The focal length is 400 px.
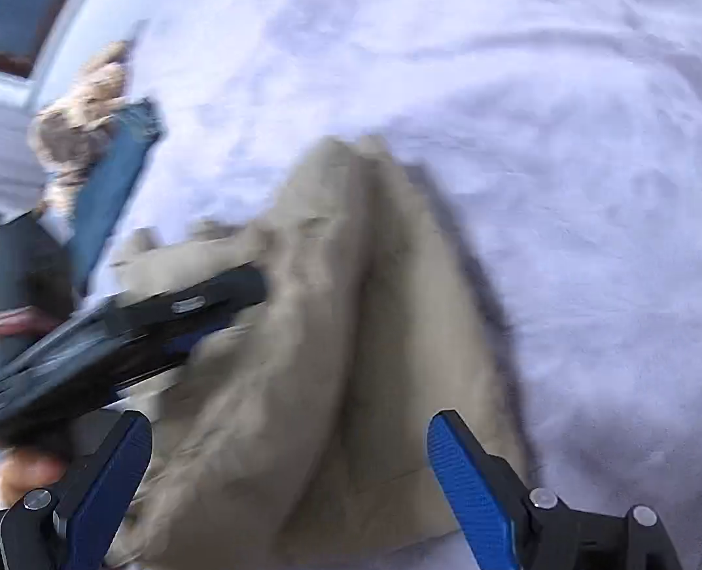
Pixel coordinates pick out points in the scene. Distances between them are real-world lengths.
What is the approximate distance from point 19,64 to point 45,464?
245.0cm

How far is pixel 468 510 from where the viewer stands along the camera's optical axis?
84 millimetres

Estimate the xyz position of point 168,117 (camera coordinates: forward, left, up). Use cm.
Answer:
(66.4, 33.3, 32.5)

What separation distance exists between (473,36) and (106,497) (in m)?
0.345

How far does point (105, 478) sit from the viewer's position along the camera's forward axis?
6.9 cm

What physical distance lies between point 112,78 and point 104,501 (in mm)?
1343

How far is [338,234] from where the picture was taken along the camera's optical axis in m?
0.208

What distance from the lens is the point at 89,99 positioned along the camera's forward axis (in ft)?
2.864

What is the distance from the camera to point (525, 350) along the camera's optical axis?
205 millimetres

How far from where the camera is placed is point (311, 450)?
178mm

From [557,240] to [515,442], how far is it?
0.108 meters

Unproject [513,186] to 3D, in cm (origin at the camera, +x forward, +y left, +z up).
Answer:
(22.8, -10.0, 6.0)

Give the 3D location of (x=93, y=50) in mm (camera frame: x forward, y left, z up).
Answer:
(1457, 1214, 1208)

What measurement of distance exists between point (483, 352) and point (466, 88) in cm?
18.7

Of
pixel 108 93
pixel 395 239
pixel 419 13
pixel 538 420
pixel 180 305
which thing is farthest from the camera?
pixel 108 93

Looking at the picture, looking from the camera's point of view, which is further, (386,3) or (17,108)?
(17,108)

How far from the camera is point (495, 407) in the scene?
0.184 meters

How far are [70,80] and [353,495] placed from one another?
2.284 meters

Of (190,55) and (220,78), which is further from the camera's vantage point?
(190,55)

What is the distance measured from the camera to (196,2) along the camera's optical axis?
0.782 metres

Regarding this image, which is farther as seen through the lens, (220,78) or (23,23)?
(23,23)

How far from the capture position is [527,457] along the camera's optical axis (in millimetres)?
188

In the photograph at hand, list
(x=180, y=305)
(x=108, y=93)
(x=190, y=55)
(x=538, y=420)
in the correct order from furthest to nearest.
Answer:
(x=108, y=93) → (x=190, y=55) → (x=538, y=420) → (x=180, y=305)
